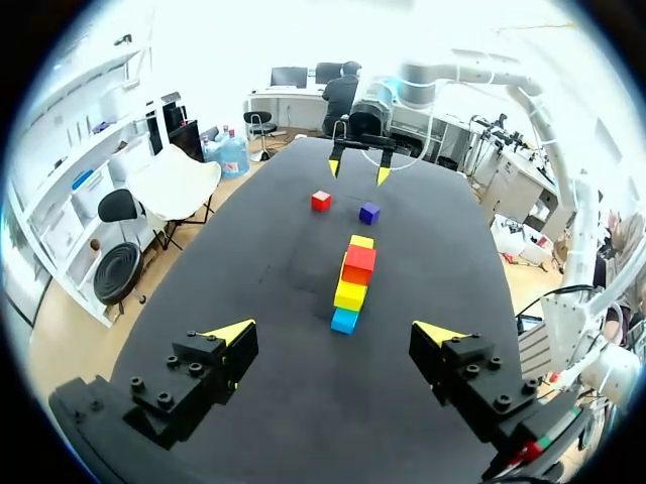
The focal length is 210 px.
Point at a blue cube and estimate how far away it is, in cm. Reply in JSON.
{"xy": [344, 320], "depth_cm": 26.4}
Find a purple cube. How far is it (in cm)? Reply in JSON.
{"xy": [368, 214], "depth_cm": 42.3}
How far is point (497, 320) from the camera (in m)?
0.299
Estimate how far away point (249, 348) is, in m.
0.090
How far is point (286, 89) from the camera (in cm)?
237.6
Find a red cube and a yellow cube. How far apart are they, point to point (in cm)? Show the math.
Red cube: pixel (359, 259), depth: about 22.1 cm
Yellow cube: pixel (350, 294), depth: about 22.5 cm
Gap across the image: about 4.0 cm
Depth gap = 22.5 - 22.1 = 0.4 cm
Distance = sqrt(gap across the image^2 + depth gap^2) = sqrt(4.0^2 + 0.4^2) = 4.0 cm
